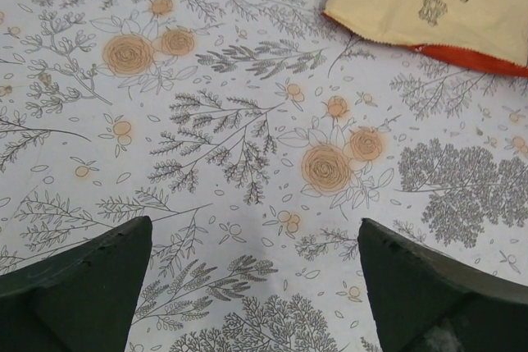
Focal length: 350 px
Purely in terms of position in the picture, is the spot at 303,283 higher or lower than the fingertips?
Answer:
Lower.
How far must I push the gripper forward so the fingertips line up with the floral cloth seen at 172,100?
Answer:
143mm.
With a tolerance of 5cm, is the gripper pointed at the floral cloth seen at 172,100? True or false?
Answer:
False.
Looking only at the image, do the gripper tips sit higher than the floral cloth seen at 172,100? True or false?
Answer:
False.
